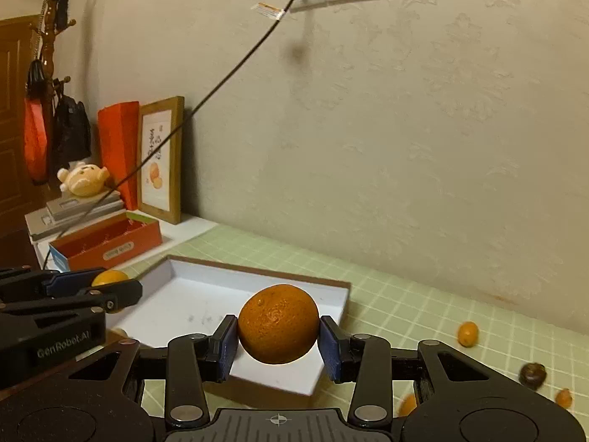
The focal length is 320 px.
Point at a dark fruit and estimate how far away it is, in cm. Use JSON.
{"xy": [533, 375], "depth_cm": 25.8}
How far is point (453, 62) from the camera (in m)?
0.355
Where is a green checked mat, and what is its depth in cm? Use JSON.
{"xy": [405, 305], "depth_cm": 45.1}
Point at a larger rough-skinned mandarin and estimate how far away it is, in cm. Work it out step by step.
Location: (277, 323)
Edge pixels: (237, 324), (319, 324)
Apparent size = 319 - 237 = 82 px
True size ≈ 3.4 cm
Distance = focal length * true size / apparent size = 320 * 3.4 / 82 = 13.3 cm
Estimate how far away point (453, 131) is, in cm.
40.0
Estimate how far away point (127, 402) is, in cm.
5.7
